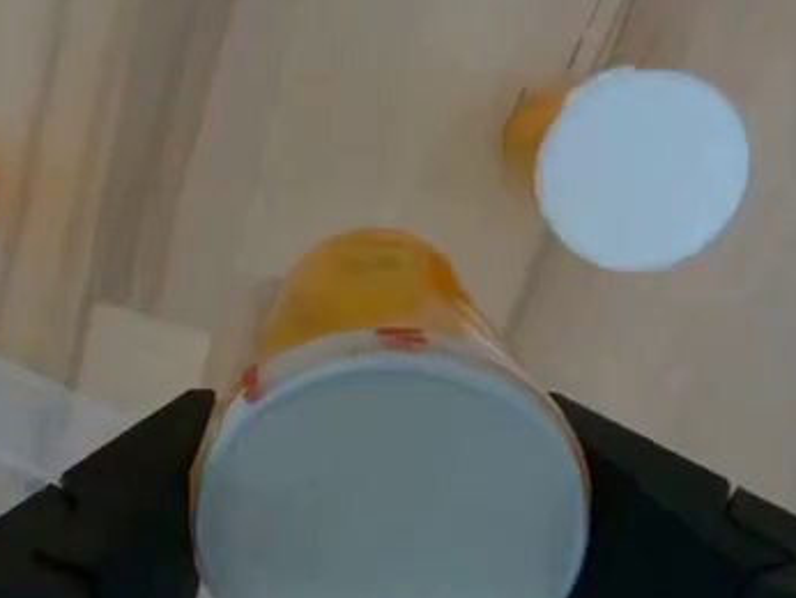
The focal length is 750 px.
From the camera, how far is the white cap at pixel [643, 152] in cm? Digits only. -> 16.6
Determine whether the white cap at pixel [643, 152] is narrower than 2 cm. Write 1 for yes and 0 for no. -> 0
